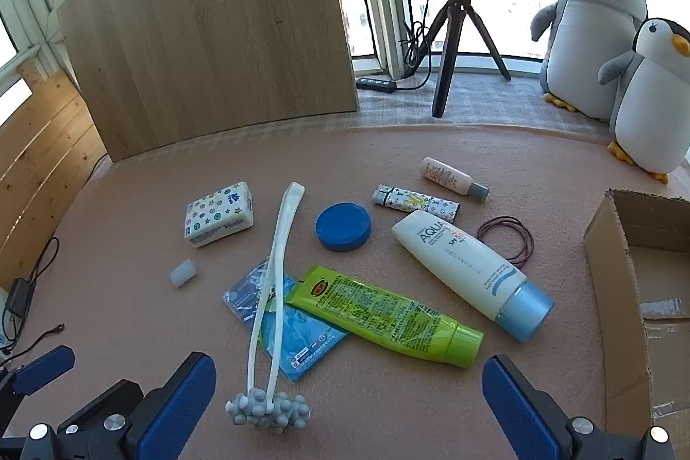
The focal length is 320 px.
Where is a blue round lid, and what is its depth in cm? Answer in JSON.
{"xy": [344, 225], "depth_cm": 28.5}
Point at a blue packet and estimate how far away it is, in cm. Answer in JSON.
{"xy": [309, 337], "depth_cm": 24.0}
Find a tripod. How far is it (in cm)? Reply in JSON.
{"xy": [455, 9], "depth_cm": 29.8}
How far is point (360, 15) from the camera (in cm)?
41.4
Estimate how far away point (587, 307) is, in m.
0.207
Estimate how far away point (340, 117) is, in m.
0.418
